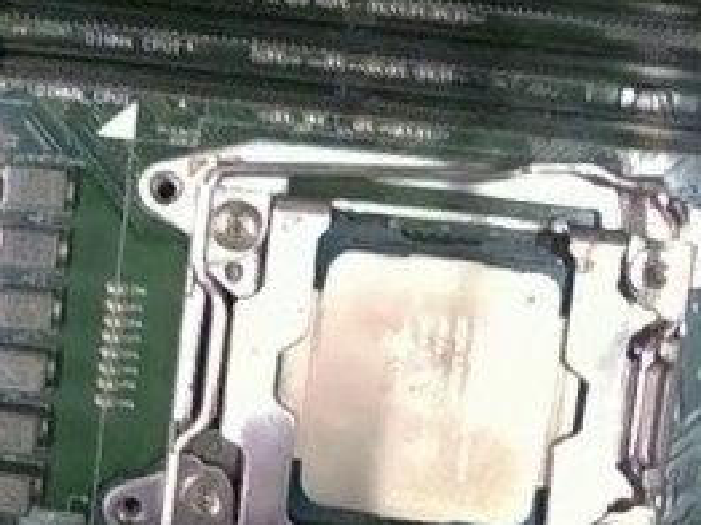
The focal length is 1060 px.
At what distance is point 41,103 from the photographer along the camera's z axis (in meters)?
0.176

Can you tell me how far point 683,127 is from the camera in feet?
0.626

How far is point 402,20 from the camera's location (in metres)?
0.183

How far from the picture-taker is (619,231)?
7.36 inches

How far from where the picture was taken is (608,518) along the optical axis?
0.188 meters

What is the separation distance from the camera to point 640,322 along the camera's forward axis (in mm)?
188

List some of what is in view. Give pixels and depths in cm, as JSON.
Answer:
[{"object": "cpu", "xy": [437, 389], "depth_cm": 18.1}]

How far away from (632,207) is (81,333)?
0.096 meters

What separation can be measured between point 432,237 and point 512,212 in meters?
0.015

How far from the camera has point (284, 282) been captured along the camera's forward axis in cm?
17.8

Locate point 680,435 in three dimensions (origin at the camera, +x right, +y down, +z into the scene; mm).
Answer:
(56, 30, 196)

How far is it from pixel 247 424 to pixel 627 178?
0.077 m

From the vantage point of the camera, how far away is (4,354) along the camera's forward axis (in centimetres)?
17.2

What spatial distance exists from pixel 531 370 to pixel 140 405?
0.066 metres

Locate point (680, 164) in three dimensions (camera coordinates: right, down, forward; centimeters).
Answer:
(5.5, -1.7, 19.2)
